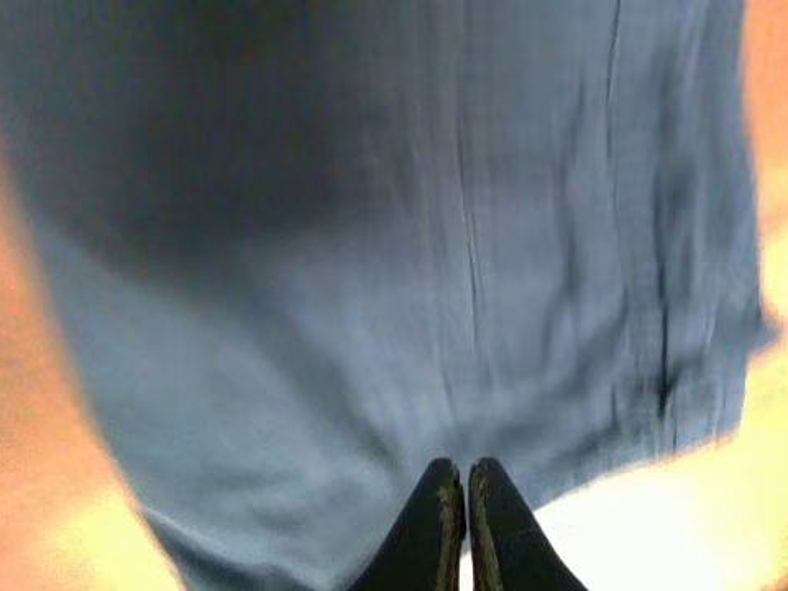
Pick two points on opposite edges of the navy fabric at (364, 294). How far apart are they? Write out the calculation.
Real size: about 27.2 cm
Edges: (53, 294), (757, 294)
Size in pixels = 757 - 53 = 704 px
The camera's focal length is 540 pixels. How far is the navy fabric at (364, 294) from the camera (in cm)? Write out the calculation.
Depth = focal length * real size / size in pixels = 540 * 27.2 / 704 = 20.9 cm
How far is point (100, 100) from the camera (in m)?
0.163
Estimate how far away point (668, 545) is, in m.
0.252
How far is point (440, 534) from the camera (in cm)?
6.8
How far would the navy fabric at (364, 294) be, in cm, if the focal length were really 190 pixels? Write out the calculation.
Depth = focal length * real size / size in pixels = 190 * 27.2 / 704 = 7.3 cm
